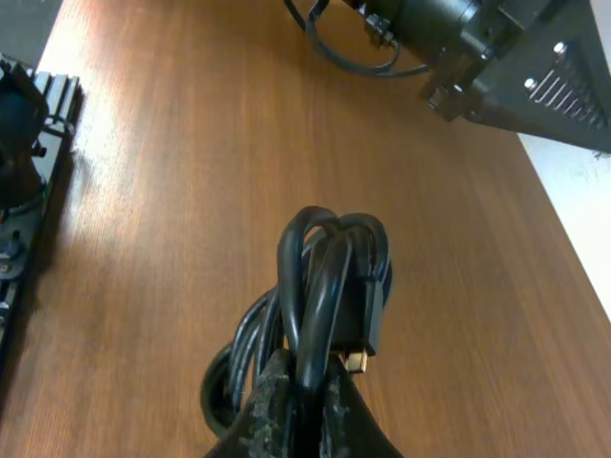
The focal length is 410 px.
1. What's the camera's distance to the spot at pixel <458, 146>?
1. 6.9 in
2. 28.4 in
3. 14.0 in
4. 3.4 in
2
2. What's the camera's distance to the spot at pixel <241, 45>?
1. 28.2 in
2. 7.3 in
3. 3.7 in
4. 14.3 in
1
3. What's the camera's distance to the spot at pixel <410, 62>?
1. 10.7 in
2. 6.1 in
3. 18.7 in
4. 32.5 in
4
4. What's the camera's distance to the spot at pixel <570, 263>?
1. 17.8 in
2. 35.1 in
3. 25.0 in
3
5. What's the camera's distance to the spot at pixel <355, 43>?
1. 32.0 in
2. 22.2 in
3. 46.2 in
1
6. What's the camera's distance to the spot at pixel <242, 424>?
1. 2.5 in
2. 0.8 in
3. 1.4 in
1
